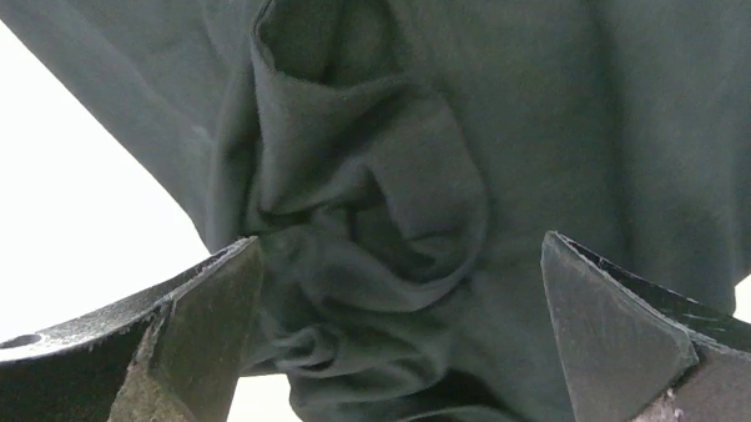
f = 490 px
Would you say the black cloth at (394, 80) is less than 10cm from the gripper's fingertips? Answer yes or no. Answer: Yes
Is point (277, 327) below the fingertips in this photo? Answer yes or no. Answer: Yes
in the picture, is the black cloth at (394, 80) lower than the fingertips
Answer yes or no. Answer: No
